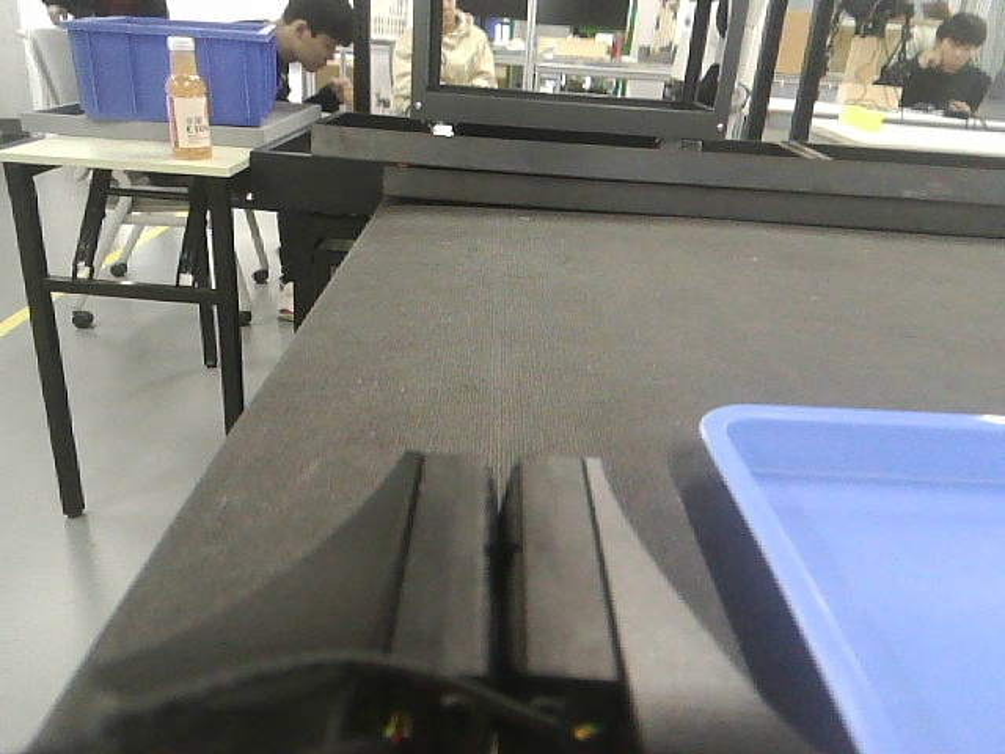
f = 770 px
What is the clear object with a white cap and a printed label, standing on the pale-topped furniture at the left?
A bottle of orange-coloured drink
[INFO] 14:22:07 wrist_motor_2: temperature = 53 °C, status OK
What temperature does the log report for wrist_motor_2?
The log reports a temperature of 53 °C for wrist_motor_2.
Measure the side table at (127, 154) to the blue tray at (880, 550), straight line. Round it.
In the real scene, the side table at (127, 154) and the blue tray at (880, 550) are separated by 1.3 m, point to point.
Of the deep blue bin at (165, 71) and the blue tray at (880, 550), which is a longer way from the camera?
Between the deep blue bin at (165, 71) and the blue tray at (880, 550), the object deeper in the scene is the deep blue bin.
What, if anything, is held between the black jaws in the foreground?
Nothing
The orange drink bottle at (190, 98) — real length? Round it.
At full length, the orange drink bottle at (190, 98) measures close to 0.2 m.
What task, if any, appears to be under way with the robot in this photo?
None evident; the gripper appears idle
